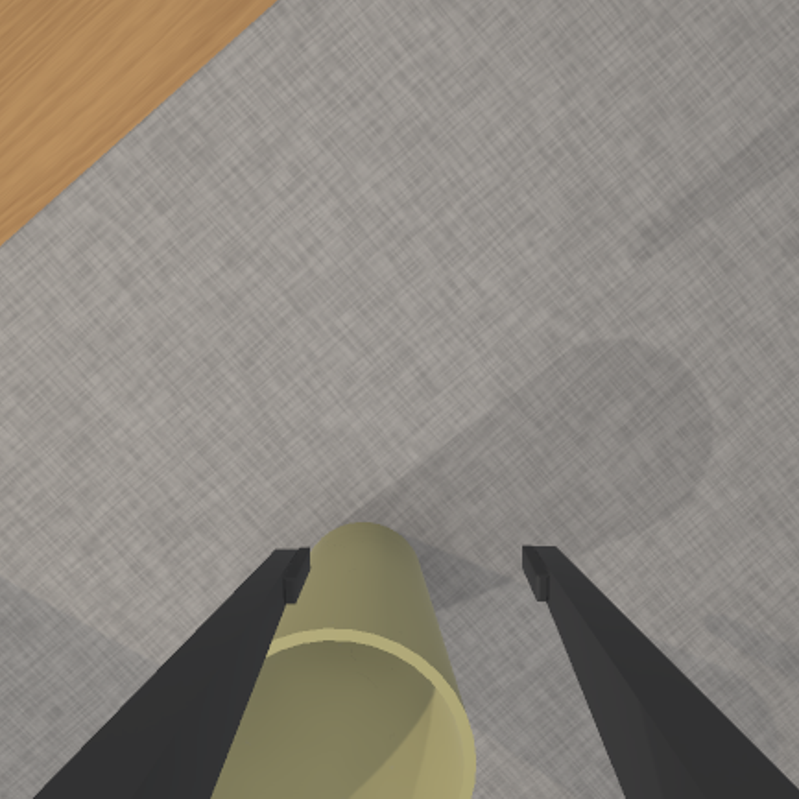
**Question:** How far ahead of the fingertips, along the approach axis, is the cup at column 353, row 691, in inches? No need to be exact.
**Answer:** Approx. 3 inches.

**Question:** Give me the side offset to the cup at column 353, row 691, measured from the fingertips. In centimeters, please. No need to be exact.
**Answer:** That's 2 centimeters left.

